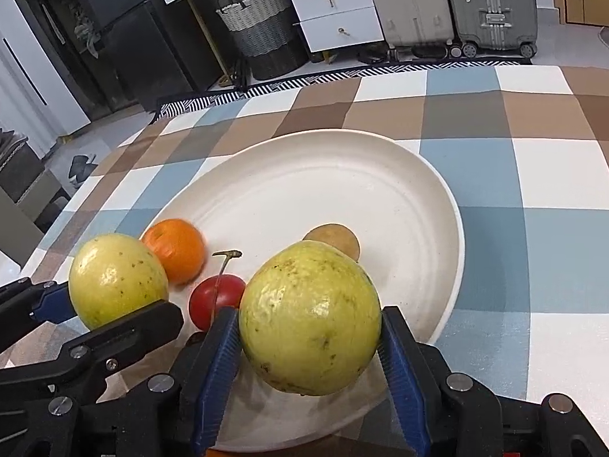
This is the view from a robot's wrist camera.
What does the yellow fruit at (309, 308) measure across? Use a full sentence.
The width of the yellow fruit at (309, 308) is 4.7 cm.
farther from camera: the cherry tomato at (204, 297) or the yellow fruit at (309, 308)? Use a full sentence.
When the cherry tomato at (204, 297) and the yellow fruit at (309, 308) are compared by camera distance, the farther is the cherry tomato.
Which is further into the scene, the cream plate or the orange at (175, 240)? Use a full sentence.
As for the cream plate and the orange at (175, 240), the farther away is the cream plate.
